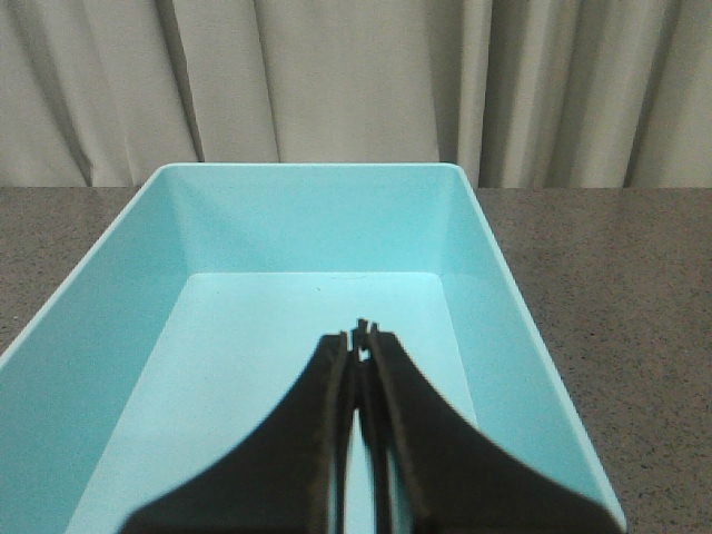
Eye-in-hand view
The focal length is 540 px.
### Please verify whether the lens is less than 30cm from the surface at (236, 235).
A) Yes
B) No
B) No

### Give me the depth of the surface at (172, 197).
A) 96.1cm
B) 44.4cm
B) 44.4cm

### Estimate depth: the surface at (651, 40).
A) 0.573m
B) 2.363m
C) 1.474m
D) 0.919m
A) 0.573m

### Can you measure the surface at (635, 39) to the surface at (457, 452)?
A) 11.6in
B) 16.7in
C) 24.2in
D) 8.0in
C) 24.2in

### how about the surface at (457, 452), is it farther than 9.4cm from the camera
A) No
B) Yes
A) No

